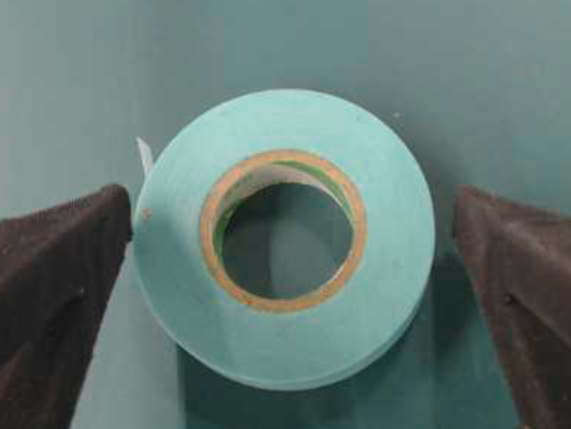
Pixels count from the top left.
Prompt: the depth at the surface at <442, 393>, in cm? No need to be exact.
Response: 17 cm

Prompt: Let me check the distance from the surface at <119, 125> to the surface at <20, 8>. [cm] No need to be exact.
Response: 4 cm

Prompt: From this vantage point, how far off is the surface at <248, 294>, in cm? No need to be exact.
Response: 17 cm

